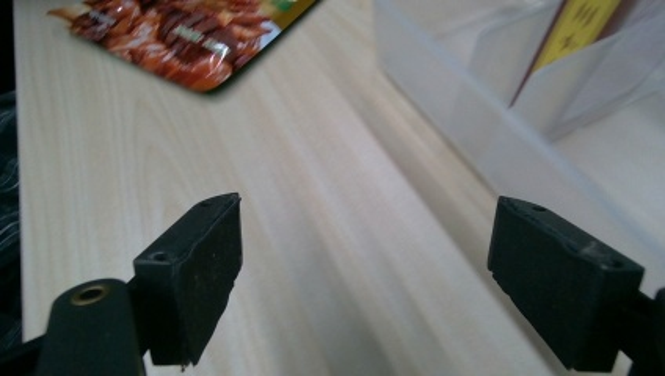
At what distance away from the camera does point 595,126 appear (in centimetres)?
18.0

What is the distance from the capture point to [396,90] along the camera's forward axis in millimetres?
202

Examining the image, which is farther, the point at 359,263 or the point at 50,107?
the point at 50,107

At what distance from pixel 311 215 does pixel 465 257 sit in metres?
0.071

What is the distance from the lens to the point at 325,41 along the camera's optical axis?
9.09 inches

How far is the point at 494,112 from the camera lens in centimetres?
12.6

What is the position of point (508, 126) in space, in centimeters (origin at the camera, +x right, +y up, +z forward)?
(6.3, 2.2, 12.2)

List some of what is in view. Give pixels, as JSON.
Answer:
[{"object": "clear box", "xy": [469, 102]}]

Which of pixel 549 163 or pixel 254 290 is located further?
pixel 254 290

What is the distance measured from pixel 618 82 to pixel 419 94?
0.088m

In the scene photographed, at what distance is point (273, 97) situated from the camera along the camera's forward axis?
0.673 feet

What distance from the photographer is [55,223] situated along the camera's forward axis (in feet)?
0.555

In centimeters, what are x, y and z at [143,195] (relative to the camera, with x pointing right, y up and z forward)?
(-9.7, -0.4, 17.5)

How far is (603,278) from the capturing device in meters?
0.062

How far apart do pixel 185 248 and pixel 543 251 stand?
7.7 centimetres

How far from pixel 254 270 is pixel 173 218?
0.051 m

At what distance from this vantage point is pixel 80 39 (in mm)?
249
